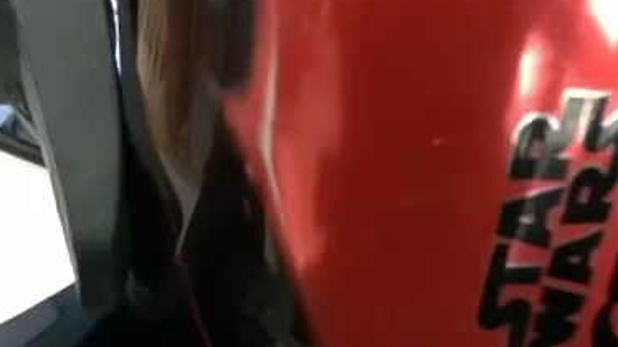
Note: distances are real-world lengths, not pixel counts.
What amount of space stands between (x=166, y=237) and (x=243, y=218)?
0.051ft

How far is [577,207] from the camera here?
0.057 meters

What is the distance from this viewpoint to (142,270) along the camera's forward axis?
0.250ft

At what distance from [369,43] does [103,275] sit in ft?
0.174

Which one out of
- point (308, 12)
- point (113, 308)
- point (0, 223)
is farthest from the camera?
point (0, 223)

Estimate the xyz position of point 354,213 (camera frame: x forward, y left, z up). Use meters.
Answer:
(0.055, -0.005, -0.004)

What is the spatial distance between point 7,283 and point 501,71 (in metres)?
0.467

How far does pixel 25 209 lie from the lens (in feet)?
1.621

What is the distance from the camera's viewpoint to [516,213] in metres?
0.056

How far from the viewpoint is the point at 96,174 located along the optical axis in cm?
7.7

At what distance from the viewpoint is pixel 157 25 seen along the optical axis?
0.198 feet

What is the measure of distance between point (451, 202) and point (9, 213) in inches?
20.38

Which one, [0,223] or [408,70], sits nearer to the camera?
[408,70]

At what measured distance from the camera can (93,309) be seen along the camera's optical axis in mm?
70

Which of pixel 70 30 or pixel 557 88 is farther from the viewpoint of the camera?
pixel 70 30

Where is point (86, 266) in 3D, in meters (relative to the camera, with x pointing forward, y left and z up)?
(0.079, 0.034, -0.014)

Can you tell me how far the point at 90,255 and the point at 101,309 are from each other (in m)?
0.012

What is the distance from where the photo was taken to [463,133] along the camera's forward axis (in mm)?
53

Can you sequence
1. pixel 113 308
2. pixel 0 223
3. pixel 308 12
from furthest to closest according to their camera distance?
pixel 0 223
pixel 113 308
pixel 308 12

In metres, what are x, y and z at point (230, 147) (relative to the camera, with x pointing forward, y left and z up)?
(0.058, 0.009, 0.003)

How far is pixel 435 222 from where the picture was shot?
2.18 inches
